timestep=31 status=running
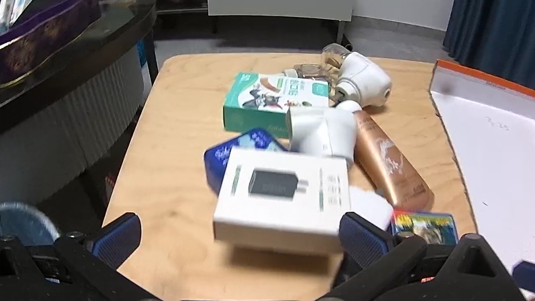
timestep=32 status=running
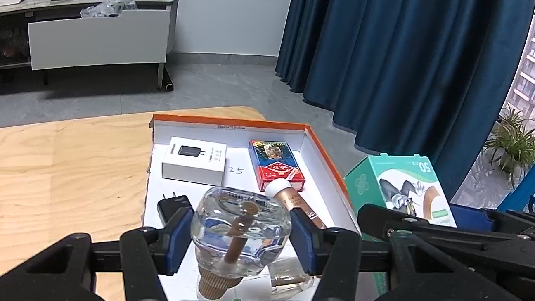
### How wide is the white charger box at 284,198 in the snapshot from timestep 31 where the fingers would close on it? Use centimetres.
7.4

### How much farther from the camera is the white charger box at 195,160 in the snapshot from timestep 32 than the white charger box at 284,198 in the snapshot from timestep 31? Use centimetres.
20.4

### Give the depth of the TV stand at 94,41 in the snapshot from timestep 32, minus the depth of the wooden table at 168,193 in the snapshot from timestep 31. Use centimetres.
85.8

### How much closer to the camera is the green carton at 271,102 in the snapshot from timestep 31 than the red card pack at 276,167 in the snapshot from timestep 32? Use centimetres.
11.0

